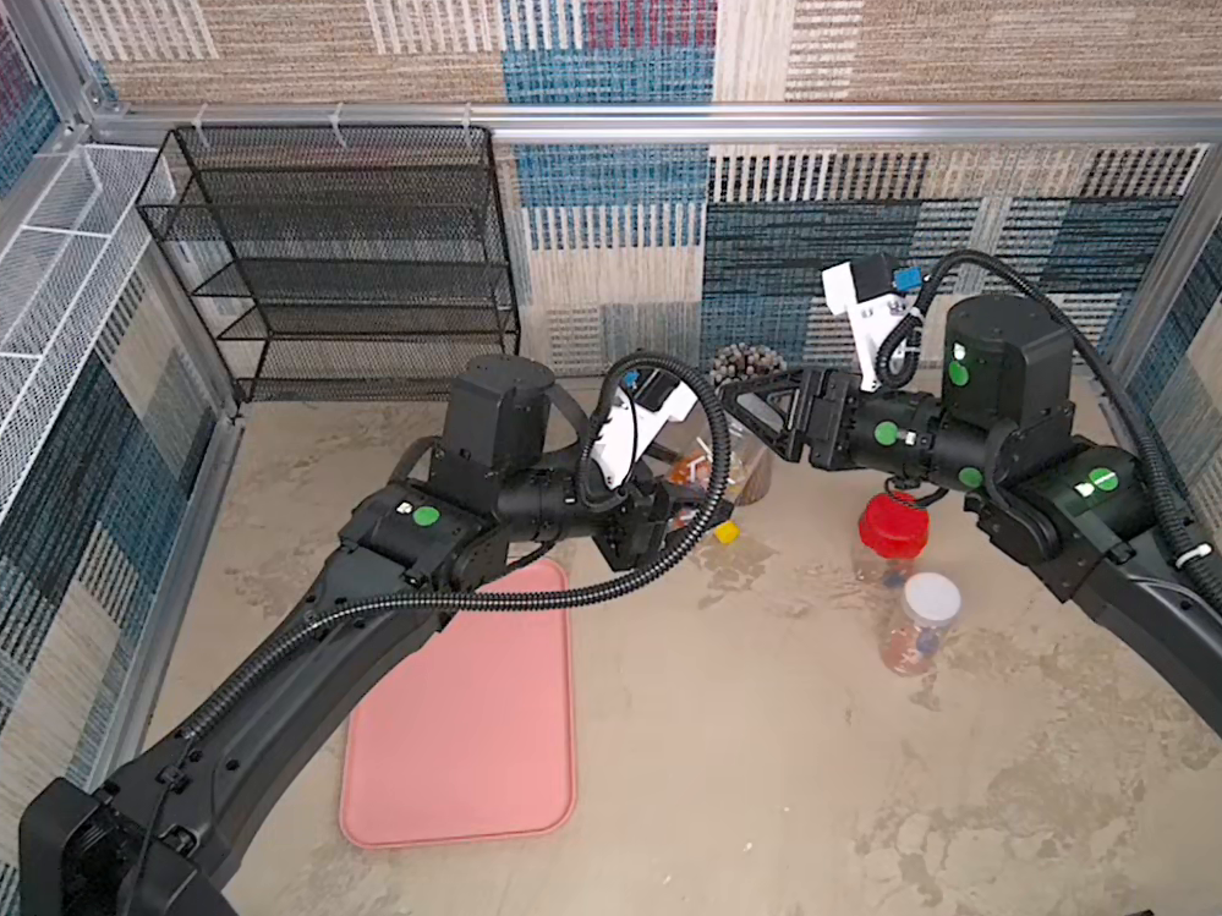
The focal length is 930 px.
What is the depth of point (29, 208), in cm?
84.3
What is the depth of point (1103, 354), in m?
1.252
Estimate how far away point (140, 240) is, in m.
0.897
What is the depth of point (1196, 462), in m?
1.113
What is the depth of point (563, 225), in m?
1.096
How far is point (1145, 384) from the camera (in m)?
1.219
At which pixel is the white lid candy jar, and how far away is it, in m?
(913, 648), 0.938 m
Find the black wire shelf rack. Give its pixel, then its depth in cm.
(316, 258), 111.5 cm
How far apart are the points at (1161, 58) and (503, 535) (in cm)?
84.7
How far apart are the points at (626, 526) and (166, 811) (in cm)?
32.1
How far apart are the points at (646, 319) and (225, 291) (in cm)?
52.4
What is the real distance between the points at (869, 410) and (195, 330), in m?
0.914
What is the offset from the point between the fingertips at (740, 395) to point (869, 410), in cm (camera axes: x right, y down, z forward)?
7.6, 1.6, -7.9
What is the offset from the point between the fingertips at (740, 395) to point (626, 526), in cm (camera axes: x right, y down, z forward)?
-8.4, 9.4, -5.2
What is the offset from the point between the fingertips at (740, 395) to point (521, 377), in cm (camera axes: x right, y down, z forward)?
-15.0, -0.3, -10.1
